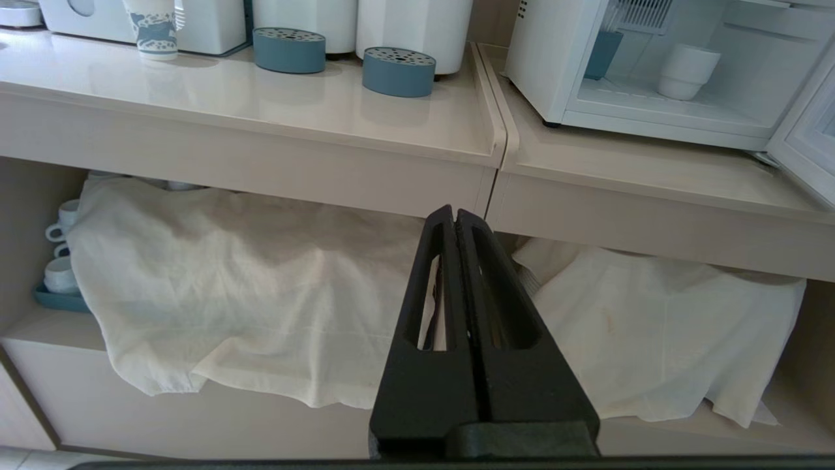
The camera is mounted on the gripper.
Camera distance of the pale mini fridge @ (760, 109)?
Answer:
66.0 centimeters
How wide does the hand have to open to take the small squat white ceramic cup @ (59, 276)?
Answer:
6.0 centimeters
Calculate the distance from the small squat white ceramic cup @ (59, 276) to the pale mini fridge @ (760, 109).
Answer:
127.1 centimeters
